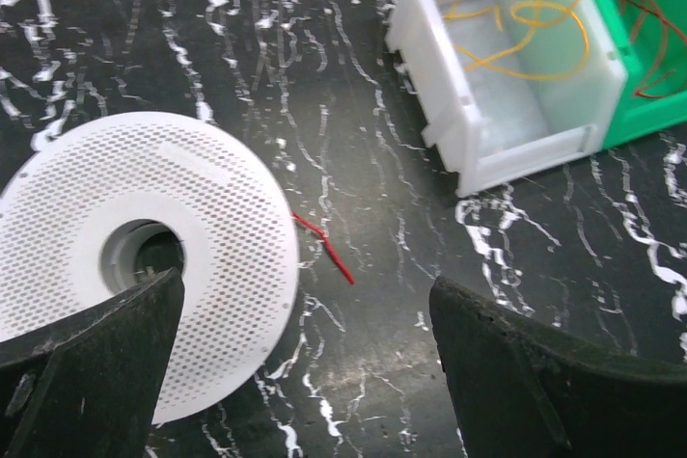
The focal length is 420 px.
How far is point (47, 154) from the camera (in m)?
0.270
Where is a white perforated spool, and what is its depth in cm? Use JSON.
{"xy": [102, 188], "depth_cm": 26.8}
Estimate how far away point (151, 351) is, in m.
0.120
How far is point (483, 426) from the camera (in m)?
0.102
